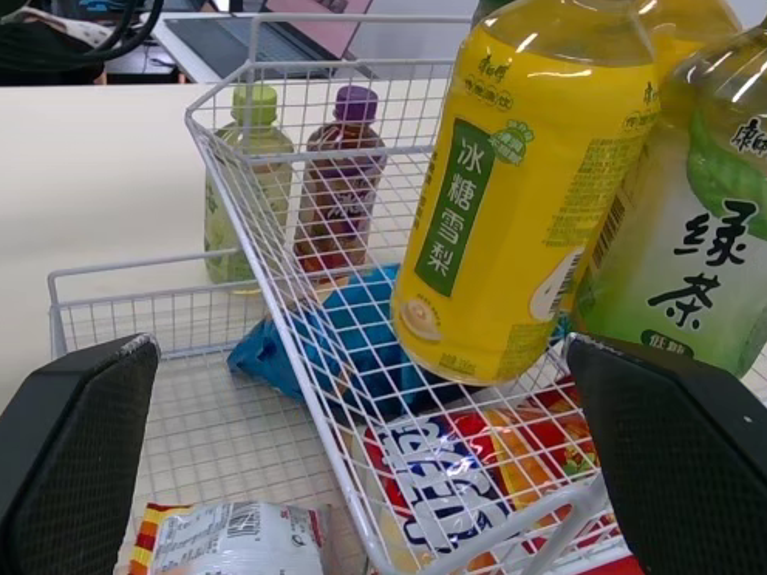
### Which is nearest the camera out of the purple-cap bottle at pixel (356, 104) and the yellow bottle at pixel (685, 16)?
the yellow bottle

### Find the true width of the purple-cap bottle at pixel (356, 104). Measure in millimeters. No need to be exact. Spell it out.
twenty-seven millimetres

